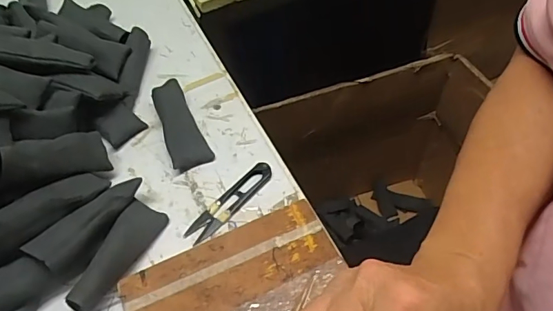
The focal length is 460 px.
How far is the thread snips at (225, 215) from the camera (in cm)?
42.9
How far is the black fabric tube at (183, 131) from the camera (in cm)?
47.9
